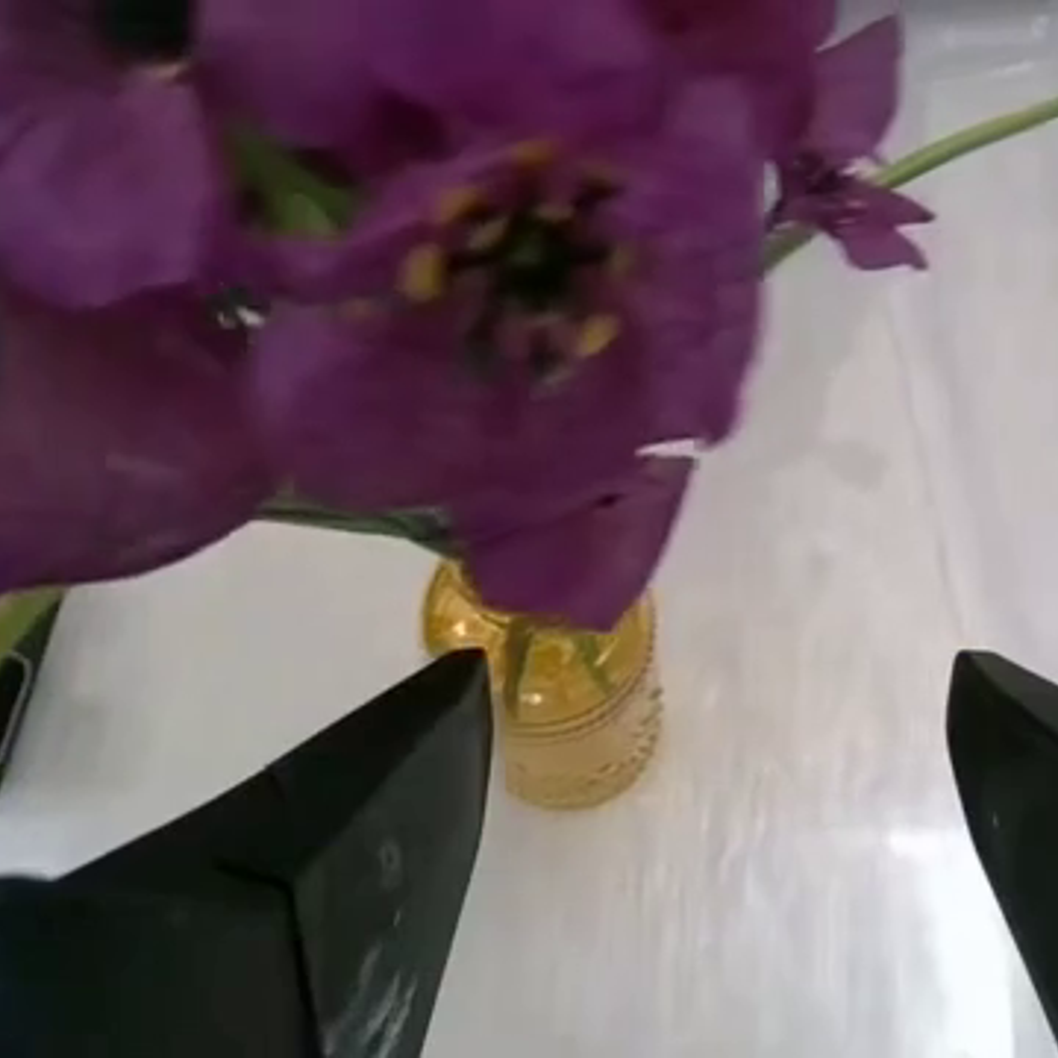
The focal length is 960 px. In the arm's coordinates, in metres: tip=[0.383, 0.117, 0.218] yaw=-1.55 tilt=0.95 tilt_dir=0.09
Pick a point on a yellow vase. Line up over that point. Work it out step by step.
Yellow vase: pixel (580, 724)
Where the gripper would land: (726, 696)
Offset right in the picture ≈ -0.038 m
Offset up in the picture ≈ 0.053 m, ignoring height (the point only appears below the landing spot because of the viewpoint)
Picture right, in the arm's axes = (cos(yaw), sin(yaw)) = (cos(-1.55), sin(-1.55)) = (0.021, -1.000)
Picture up, in the arm's axes = (-sin(yaw), cos(yaw)) = (1.000, 0.021)
Move = offset right * picture right + offset up * picture up = -0.038 * (0.021, -1.000) + 0.053 * (1.000, 0.021) = (0.052, 0.039) m
Goal = tip + move = (0.383, 0.117) + (0.052, 0.039) = (0.435, 0.156) m
Distance to move = sqrt(0.052^2 + 0.039^2) = 0.065 m
Lined up to begin with (within 0.02 m)? 0.065 >= 0.02, so no
